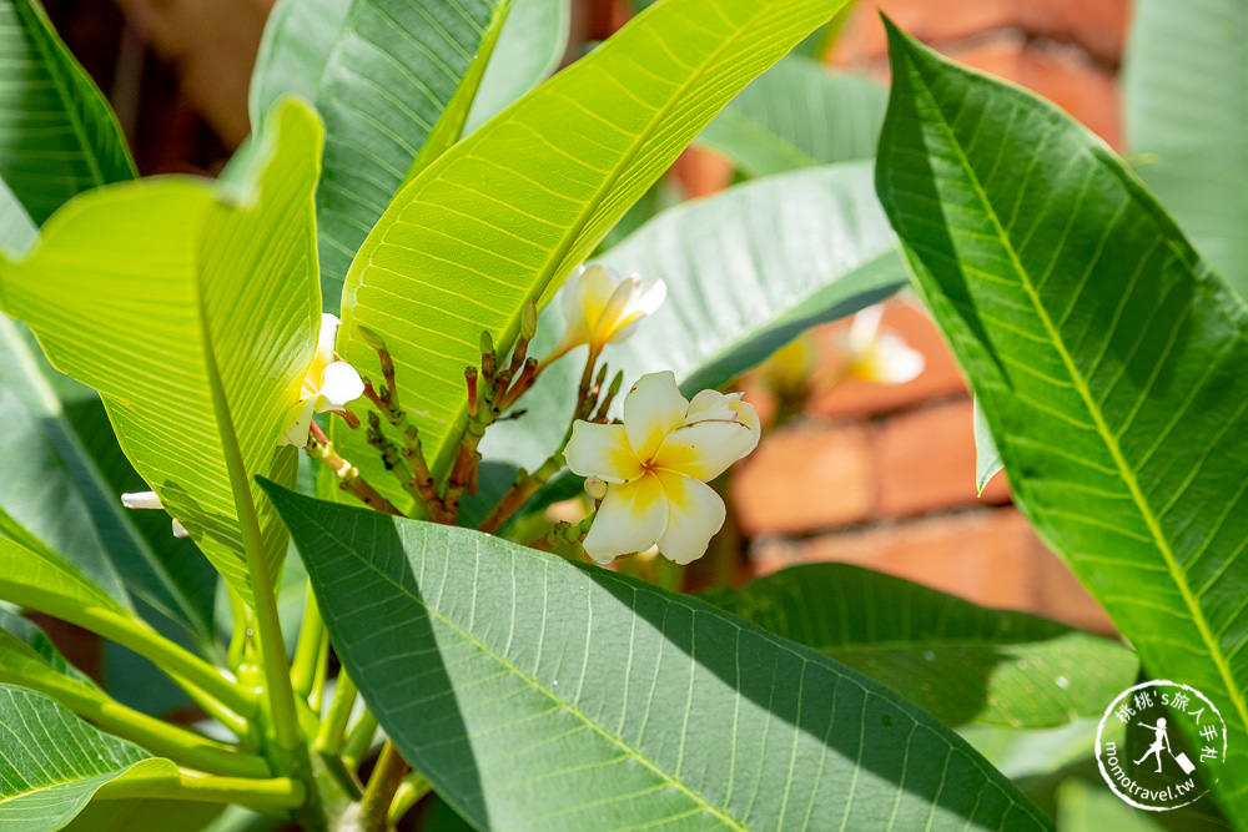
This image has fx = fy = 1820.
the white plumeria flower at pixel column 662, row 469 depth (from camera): 0.60 metres
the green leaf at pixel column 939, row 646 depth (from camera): 0.78 metres
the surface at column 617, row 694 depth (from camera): 0.56 metres
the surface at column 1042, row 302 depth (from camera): 0.62 metres
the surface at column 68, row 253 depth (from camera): 0.46 metres
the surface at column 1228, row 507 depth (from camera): 0.61 metres
